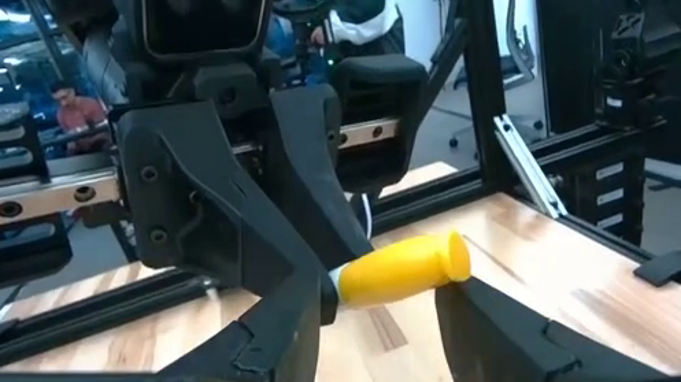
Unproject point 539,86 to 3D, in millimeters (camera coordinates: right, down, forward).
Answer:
(1336, -698, 2996)

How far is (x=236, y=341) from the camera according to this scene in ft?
0.217

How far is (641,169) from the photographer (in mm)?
657

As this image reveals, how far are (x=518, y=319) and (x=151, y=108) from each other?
0.399 feet

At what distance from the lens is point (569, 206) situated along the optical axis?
0.640 meters

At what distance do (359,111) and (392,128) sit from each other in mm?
22

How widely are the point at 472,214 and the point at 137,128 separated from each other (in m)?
0.508

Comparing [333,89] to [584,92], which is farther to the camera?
[584,92]

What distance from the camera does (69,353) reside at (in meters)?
0.516

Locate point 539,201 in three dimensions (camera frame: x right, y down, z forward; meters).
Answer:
(0.246, 0.014, 0.546)

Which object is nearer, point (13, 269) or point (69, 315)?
point (13, 269)

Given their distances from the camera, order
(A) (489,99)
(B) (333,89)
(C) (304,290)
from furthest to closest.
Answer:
(A) (489,99), (B) (333,89), (C) (304,290)

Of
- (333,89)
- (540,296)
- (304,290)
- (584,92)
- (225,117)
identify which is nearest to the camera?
(304,290)

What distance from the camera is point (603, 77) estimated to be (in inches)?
26.40

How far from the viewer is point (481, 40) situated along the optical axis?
1.794ft

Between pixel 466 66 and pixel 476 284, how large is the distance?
0.521 m

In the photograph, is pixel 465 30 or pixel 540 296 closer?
pixel 540 296

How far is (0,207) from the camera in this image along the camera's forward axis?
0.441 ft

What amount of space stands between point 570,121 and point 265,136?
3.001 m

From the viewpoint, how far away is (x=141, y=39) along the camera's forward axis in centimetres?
15.3

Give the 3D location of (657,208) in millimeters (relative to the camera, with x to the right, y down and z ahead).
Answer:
(1407, 80, 1947)

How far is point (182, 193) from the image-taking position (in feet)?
0.467

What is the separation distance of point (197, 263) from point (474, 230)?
17.74 inches
